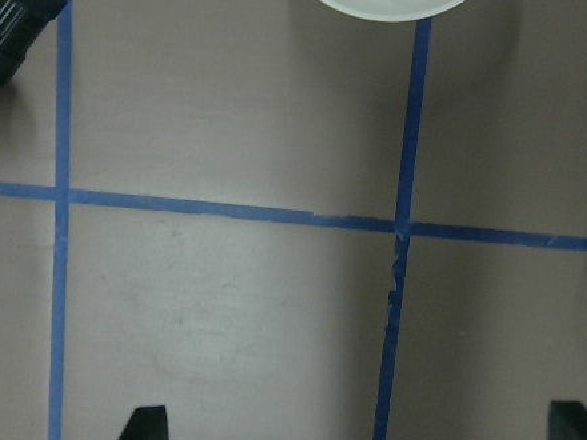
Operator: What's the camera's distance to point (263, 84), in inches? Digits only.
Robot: 16.5
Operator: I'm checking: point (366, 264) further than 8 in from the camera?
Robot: Yes.
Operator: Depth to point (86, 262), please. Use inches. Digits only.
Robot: 17.6
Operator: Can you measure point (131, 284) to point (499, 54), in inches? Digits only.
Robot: 11.9
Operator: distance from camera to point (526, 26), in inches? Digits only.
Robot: 15.9
